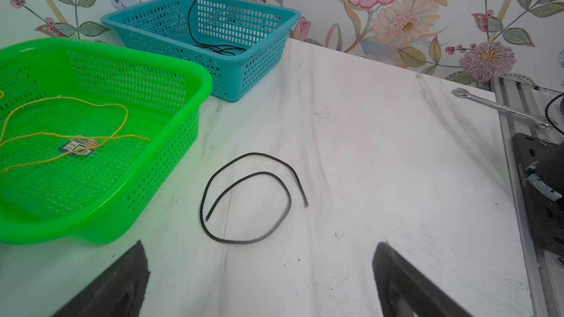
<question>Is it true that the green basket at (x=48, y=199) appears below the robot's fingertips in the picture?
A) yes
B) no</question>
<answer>B</answer>
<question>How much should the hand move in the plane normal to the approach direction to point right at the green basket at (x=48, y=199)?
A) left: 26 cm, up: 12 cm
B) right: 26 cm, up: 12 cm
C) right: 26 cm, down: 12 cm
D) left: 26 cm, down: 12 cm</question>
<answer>D</answer>
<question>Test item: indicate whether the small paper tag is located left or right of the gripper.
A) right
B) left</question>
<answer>B</answer>
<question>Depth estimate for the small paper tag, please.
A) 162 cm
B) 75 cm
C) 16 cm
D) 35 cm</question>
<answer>D</answer>
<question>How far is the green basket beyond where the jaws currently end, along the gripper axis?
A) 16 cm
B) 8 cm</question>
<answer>A</answer>
